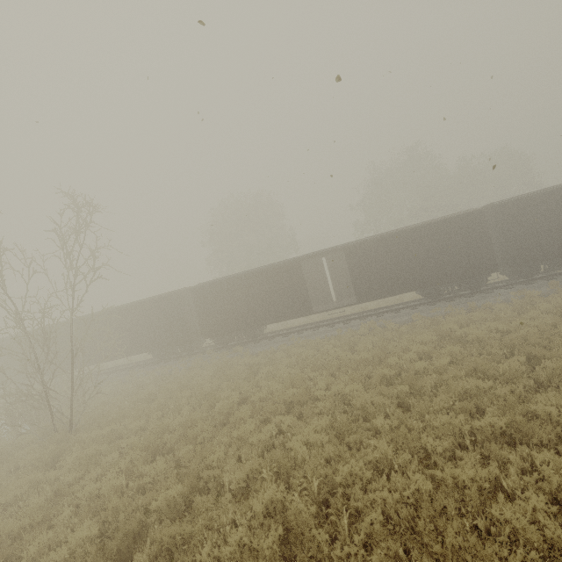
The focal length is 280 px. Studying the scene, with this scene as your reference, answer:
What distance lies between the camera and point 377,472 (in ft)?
18.9

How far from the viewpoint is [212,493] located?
6.19m

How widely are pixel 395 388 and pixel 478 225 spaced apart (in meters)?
12.3

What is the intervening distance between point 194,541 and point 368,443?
157 inches

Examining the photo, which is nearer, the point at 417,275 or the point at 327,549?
the point at 327,549

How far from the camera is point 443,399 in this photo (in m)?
7.21

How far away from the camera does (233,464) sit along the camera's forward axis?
6852 mm

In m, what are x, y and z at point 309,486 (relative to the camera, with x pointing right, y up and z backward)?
(0.54, -3.86, -5.29)

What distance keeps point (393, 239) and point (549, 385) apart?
1094cm

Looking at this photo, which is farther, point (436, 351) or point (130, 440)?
point (436, 351)

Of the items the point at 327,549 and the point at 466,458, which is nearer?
the point at 327,549

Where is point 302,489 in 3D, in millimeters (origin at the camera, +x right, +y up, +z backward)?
(431, -4175, -5625)

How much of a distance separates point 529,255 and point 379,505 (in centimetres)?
1695

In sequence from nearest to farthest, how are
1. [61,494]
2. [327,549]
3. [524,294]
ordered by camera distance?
[327,549] → [61,494] → [524,294]

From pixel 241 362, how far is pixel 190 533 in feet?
35.4

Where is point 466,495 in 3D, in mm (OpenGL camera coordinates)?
(2845, -3289, -4305)

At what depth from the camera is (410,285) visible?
16.7 m

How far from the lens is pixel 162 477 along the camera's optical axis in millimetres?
7164

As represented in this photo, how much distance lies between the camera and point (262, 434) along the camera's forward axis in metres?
7.82

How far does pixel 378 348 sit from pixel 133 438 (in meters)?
10.0

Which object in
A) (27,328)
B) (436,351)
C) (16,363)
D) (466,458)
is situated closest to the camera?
(466,458)

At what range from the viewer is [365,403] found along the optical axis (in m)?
7.53
